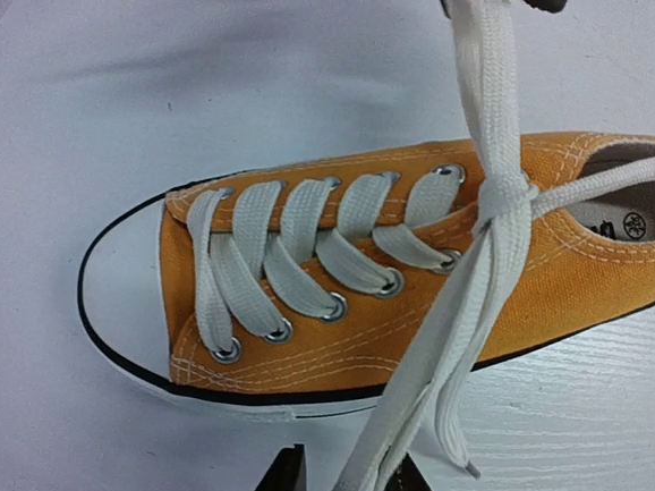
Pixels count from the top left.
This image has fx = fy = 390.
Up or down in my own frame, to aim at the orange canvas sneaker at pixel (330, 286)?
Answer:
up
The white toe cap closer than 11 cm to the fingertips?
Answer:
Yes
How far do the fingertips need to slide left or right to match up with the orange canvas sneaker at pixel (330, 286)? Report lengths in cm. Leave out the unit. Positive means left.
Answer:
0.5
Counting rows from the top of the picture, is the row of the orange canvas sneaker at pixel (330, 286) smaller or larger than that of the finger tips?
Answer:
Smaller
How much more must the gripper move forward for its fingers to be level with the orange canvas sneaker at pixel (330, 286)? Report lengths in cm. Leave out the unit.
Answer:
2.8
